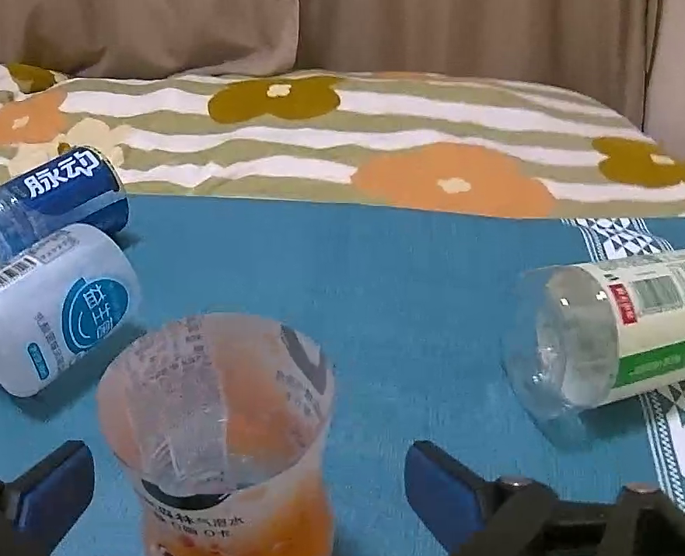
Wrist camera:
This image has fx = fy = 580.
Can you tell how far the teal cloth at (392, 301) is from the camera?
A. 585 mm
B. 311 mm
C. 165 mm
B
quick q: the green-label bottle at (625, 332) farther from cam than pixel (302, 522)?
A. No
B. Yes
B
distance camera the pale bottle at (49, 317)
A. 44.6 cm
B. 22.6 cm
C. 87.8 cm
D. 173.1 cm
B
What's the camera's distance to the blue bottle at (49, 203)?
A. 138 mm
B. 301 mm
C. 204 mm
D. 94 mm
B
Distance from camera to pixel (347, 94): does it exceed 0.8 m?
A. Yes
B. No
A
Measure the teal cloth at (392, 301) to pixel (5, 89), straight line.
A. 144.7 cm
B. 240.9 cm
A
